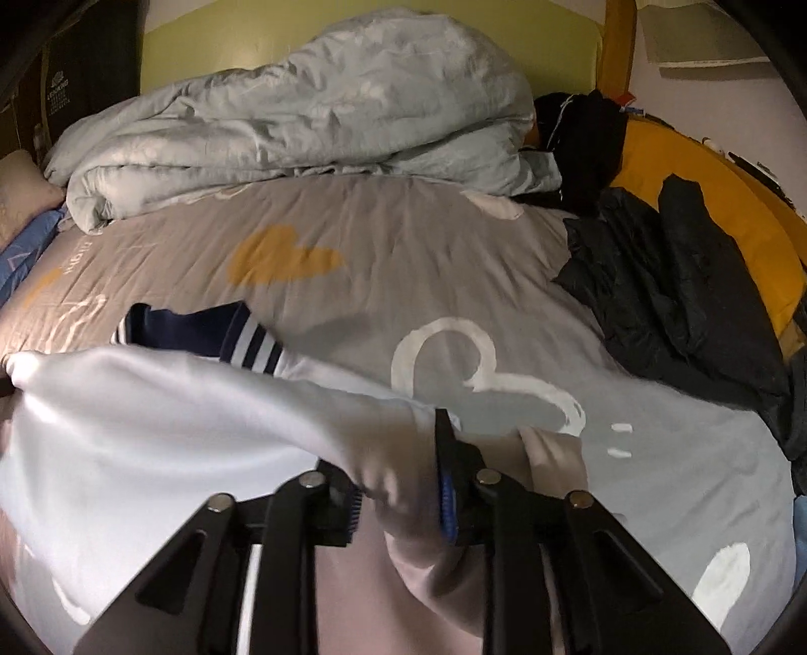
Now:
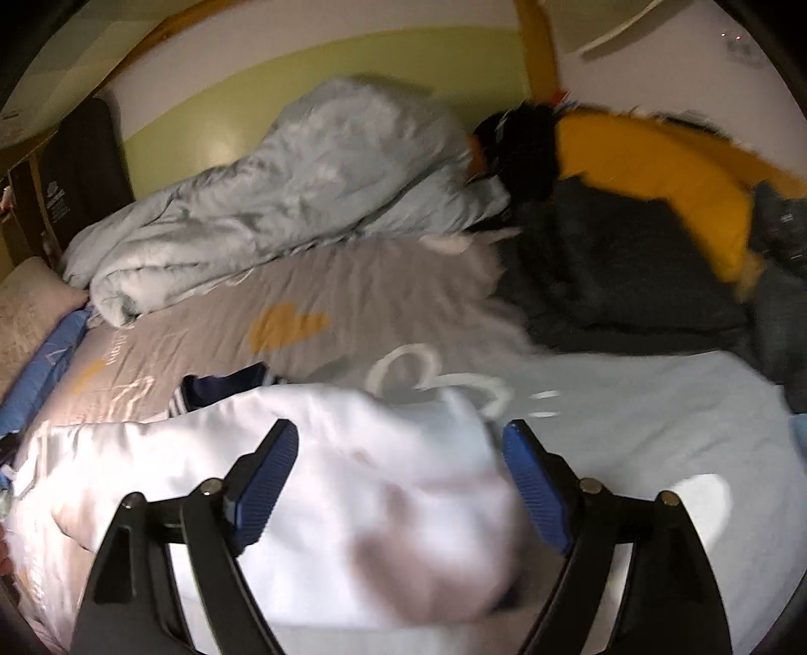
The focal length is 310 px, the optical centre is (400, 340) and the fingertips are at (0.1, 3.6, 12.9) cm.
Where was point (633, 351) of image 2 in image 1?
[696, 393]
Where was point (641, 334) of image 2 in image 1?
[710, 377]
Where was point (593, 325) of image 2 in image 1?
[679, 355]
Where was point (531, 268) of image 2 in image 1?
[634, 267]
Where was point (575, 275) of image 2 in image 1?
[681, 293]
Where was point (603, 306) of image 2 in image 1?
[702, 338]
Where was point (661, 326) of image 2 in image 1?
[730, 376]
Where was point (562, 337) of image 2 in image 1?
[645, 359]
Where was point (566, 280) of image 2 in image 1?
[670, 295]
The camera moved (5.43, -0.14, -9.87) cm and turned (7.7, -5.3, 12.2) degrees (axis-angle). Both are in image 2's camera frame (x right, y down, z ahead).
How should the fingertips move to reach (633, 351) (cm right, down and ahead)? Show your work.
Match in image 1: (696, 393)
Lens distortion: too large to triangulate
Estimated depth ≈ 24.5 cm
Right of the camera ≈ 23.3 cm
Down from the camera ≈ 1.2 cm
Offset = (right, down, depth) - fingertips = (23.3, 1.2, 24.5) - (0.1, 3.6, 12.9) = (23.2, -2.4, 11.6) cm
Would the fingertips close on that exact spot? no
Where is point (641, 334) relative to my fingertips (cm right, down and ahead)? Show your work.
Match in image 1: (710, 377)
Lens distortion: too large to triangulate
Estimated depth ≈ 23.2 cm
Right of the camera ≈ 23.2 cm
Down from the camera ≈ -0.5 cm
Offset = (right, down, depth) - fingertips = (23.2, -0.5, 23.2) - (0.1, 3.6, 12.9) = (23.1, -4.1, 10.3) cm
Would the fingertips close on that exact spot? no
